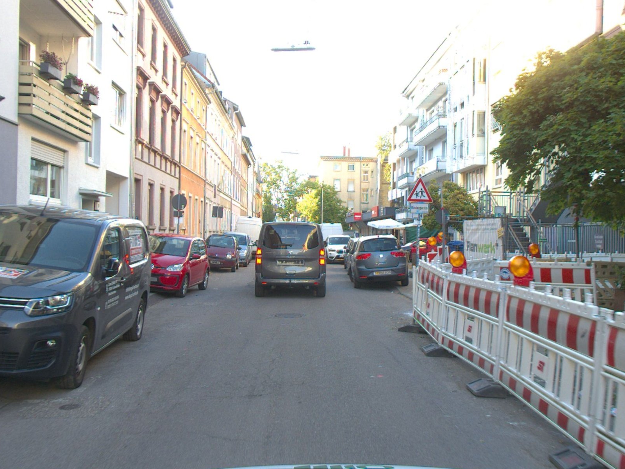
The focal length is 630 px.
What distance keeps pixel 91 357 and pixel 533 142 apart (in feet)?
26.4

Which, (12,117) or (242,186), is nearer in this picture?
(12,117)

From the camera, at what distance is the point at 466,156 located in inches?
1406

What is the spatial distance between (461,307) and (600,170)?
364cm

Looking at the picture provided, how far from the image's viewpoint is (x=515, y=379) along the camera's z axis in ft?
20.2

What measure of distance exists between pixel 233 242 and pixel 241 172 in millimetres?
52070

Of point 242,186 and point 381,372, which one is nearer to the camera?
point 381,372

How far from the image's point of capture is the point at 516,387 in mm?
6057

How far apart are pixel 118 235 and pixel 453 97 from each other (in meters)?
33.4

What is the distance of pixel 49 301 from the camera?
6.08m

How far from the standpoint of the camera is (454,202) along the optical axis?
26.3m

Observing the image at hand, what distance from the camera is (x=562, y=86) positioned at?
1059cm

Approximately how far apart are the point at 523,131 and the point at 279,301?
6950mm

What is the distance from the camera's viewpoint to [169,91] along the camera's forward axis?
101 feet

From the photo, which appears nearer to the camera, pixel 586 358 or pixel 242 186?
pixel 586 358

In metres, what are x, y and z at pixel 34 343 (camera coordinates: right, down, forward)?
(-2.58, 0.97, 5.85)

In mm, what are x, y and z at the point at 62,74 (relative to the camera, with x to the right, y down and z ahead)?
(-6970, -4249, 17562)

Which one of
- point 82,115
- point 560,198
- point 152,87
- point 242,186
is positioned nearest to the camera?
point 560,198

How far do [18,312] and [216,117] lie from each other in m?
45.6

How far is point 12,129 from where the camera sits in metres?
13.2

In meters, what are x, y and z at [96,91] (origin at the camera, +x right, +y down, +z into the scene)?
(-5.82, -3.68, 16.99)

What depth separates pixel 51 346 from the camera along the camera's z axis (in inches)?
237

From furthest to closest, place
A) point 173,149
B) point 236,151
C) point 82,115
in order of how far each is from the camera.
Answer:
point 236,151 > point 173,149 > point 82,115
